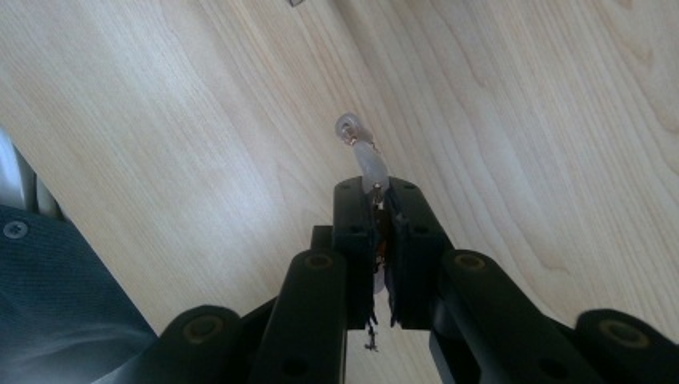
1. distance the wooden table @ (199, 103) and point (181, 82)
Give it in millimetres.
15
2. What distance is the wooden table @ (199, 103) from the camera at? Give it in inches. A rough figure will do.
8
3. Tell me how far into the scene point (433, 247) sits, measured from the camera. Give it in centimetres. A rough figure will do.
8
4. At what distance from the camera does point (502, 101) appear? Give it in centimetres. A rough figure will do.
21
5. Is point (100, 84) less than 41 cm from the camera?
Yep
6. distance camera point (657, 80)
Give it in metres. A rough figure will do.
0.21
